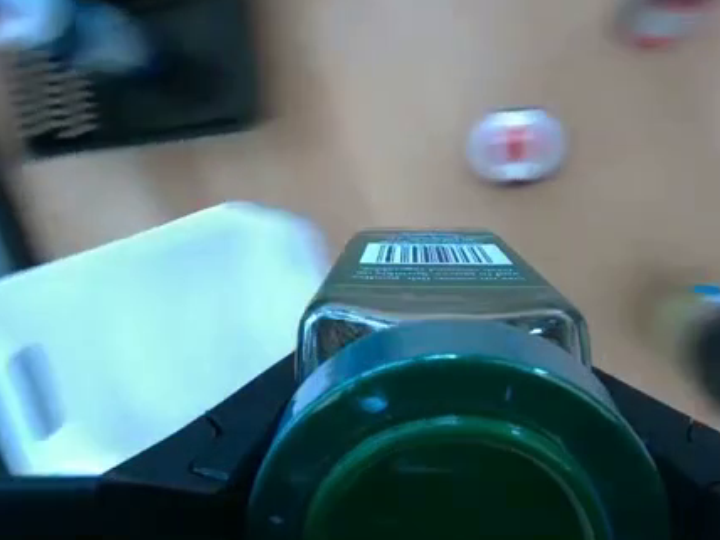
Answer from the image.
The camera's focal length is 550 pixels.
Operator: Find the depth of the spot at x=500, y=288.
Robot: 3.4 inches
Operator: From where this photo was taken, how far away is the spot at x=571, y=76?
Robot: 11.4 inches
Operator: What's the z-distance of the spot at x=364, y=345 from the camera?
Robot: 2.7 inches
Operator: The spot at x=281, y=507: less than 4 inches from camera? (Y/N)
Robot: Y
Operator: The spot at x=278, y=502 — depth?
Robot: 2.4 inches
Operator: Camera distance of the spot at x=646, y=374?
Robot: 11.8 inches
Operator: Is the spot at x=450, y=276 less than 1.6 inches away from where the picture was taken? (Y/N)
Robot: N
